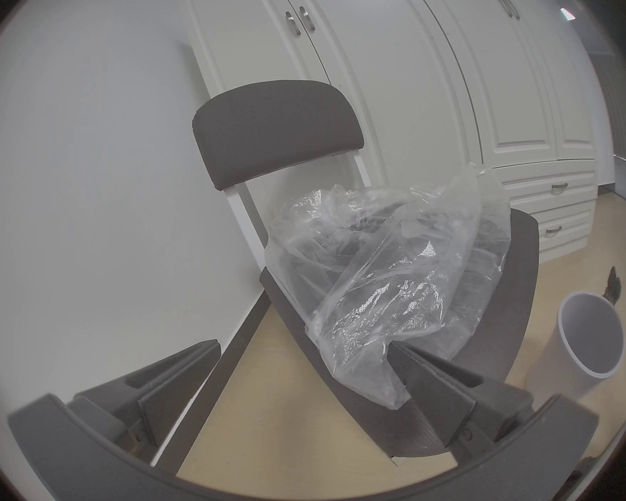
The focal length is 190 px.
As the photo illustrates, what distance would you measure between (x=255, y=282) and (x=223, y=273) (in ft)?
0.677

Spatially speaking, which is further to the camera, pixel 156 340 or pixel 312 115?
pixel 156 340

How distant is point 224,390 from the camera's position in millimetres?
555

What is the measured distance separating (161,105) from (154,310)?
70.0 cm

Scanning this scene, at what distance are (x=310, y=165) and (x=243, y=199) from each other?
12.24 inches

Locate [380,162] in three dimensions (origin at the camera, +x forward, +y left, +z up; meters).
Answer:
(0.516, -0.205, 0.267)

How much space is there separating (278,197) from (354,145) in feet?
1.072

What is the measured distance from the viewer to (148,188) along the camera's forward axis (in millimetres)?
459

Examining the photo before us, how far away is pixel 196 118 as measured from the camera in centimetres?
26.2

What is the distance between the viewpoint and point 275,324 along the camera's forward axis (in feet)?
2.725

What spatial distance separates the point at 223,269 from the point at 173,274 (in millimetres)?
233

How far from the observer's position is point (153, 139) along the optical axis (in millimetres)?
428

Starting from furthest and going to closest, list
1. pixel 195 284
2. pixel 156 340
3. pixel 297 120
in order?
pixel 195 284
pixel 156 340
pixel 297 120

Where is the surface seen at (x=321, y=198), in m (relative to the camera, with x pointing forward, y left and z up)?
(0.314, -0.015, 0.090)

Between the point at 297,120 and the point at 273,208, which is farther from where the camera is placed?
the point at 273,208

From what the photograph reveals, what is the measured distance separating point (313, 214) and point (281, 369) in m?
0.588

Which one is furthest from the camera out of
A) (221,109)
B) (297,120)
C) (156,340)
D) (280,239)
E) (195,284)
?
(195,284)

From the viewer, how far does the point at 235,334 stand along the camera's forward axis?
2.321ft

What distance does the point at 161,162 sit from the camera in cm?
50.1

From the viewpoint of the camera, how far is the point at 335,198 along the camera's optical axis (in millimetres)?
333

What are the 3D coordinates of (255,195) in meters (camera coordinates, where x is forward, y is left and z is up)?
(0.657, 0.214, 0.208)

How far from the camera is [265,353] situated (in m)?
0.681

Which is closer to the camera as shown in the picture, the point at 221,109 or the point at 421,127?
the point at 221,109
